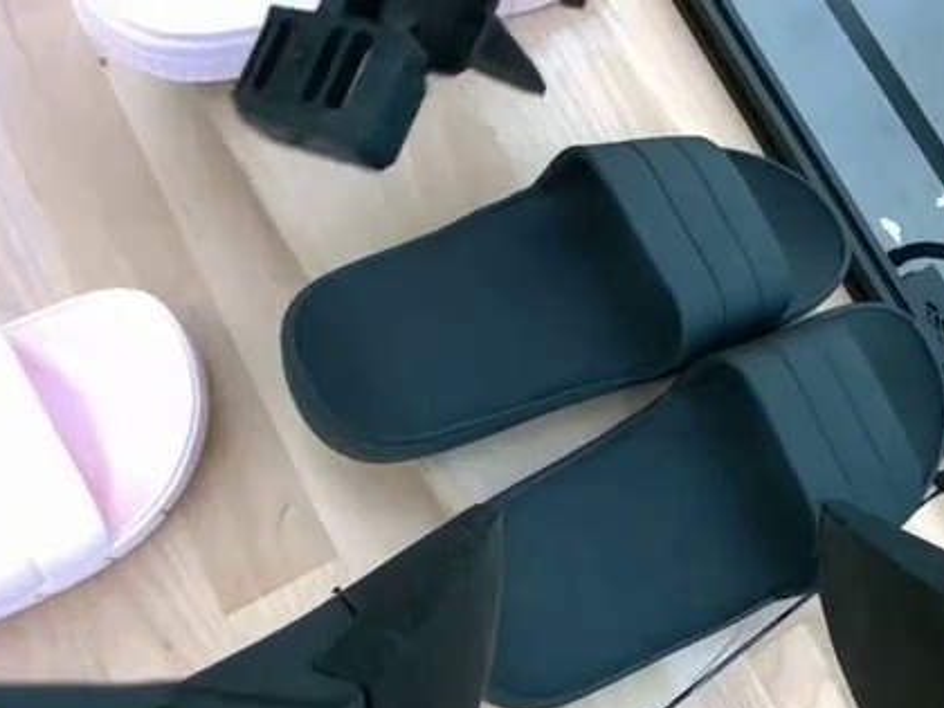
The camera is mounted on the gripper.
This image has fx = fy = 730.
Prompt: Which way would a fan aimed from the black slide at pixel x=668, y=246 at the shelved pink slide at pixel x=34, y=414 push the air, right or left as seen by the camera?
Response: left

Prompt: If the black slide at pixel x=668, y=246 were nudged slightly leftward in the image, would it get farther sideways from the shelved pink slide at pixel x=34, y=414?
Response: no

